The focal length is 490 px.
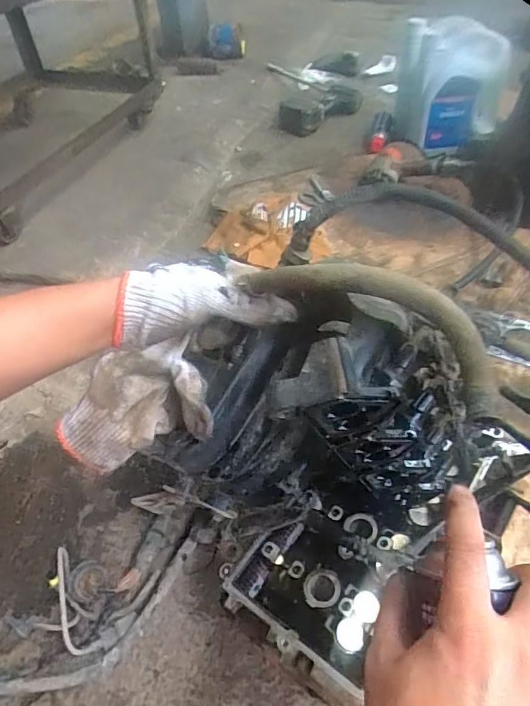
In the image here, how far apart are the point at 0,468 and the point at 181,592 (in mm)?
354

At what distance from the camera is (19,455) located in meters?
0.761

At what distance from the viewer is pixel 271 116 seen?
1.596 metres

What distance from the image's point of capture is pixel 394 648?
0.259 meters

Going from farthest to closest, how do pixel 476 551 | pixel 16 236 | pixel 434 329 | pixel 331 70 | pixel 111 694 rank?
pixel 331 70 → pixel 16 236 → pixel 111 694 → pixel 434 329 → pixel 476 551

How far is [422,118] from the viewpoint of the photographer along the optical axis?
1.225 m

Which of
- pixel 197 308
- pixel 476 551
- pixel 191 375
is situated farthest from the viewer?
pixel 191 375

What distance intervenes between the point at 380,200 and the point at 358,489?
83.7 cm

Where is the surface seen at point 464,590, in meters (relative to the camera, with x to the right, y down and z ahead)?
(0.100, 0.119, 0.244)

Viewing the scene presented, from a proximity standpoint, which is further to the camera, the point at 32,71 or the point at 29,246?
the point at 32,71

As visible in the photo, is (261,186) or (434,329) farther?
(261,186)

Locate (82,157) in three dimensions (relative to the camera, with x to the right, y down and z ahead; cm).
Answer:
(-50.7, -54.6, 135.4)

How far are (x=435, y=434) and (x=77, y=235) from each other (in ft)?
3.261

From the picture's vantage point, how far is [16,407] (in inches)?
31.52

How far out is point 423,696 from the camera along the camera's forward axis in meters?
0.226

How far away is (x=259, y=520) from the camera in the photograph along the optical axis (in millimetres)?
536

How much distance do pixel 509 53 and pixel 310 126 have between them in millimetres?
566

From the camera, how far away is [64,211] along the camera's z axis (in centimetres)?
119.0

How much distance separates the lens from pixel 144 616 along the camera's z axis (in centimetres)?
55.1

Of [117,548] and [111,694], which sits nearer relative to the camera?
[111,694]

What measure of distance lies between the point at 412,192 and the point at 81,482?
0.961 metres

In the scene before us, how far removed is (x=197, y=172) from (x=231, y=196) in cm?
17.0

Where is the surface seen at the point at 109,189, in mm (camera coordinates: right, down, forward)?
(-399, -420, 1246)
